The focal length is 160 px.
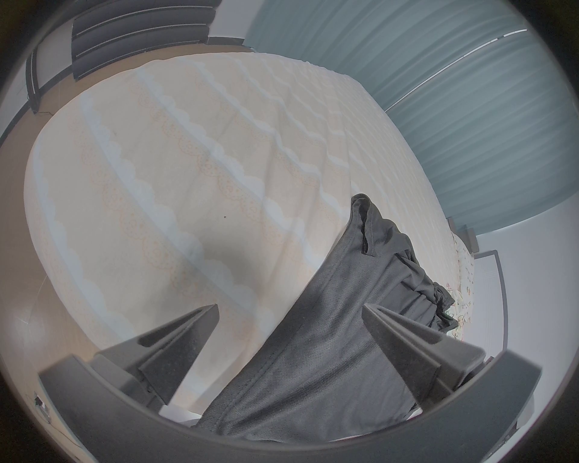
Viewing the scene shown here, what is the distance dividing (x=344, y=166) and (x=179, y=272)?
251 millimetres

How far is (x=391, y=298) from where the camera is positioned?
20.6 centimetres

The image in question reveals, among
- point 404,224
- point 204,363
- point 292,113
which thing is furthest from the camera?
point 404,224

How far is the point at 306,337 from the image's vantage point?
0.115 metres

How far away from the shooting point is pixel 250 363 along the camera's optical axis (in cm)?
9.0

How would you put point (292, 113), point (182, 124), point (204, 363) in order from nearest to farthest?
point (204, 363), point (182, 124), point (292, 113)

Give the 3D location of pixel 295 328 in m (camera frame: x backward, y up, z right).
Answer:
(-0.117, -0.080, 0.006)

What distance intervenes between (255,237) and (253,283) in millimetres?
37

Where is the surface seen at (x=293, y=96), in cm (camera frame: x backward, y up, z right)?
(-22.9, 24.4, 0.9)

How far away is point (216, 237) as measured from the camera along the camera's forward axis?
0.113 meters

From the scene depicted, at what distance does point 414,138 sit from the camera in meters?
1.017

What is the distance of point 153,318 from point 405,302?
1.143 ft

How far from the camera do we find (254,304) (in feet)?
0.371

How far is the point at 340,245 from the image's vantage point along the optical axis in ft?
0.559

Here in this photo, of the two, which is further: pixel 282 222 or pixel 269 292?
pixel 282 222

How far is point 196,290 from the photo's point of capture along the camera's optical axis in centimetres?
9.5

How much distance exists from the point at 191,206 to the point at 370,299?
218mm

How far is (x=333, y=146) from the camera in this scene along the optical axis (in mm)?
234

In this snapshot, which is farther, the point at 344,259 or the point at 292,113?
the point at 292,113

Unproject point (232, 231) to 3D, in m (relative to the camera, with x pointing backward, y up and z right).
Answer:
(-0.120, 0.000, -0.044)

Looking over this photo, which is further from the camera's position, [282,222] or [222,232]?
[282,222]

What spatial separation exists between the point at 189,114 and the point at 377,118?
2.536 feet

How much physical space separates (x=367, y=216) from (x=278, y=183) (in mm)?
133
